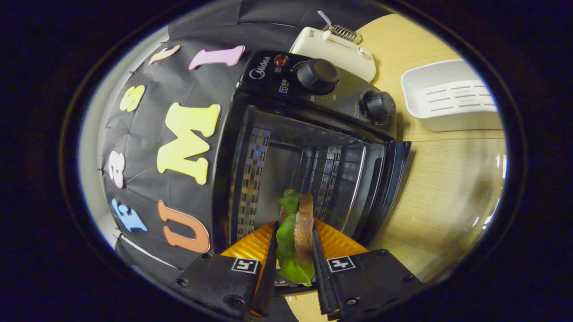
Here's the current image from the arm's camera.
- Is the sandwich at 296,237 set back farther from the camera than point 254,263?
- yes
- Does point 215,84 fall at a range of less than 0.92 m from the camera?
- yes
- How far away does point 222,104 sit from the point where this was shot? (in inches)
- 17.4 in
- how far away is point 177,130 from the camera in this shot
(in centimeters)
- 43.9 cm
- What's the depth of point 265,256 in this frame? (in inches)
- 2.9 in
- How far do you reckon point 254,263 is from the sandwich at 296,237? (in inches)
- 1.9 in
